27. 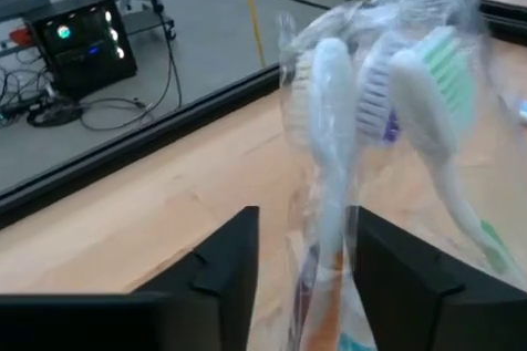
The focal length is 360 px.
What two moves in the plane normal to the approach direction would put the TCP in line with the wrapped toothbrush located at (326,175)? right: 0.7 cm and up: 1.5 cm
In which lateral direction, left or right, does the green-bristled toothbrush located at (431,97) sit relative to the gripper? right
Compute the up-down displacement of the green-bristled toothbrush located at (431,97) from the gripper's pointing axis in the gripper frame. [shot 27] up: 3.6 cm
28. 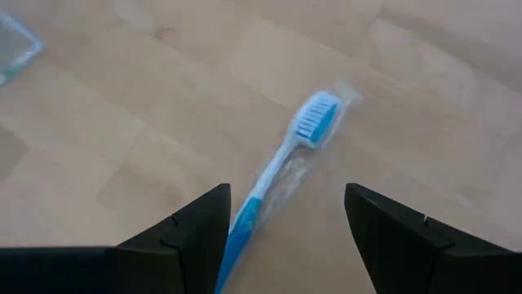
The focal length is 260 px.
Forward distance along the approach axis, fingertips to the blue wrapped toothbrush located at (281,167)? 2.6 cm
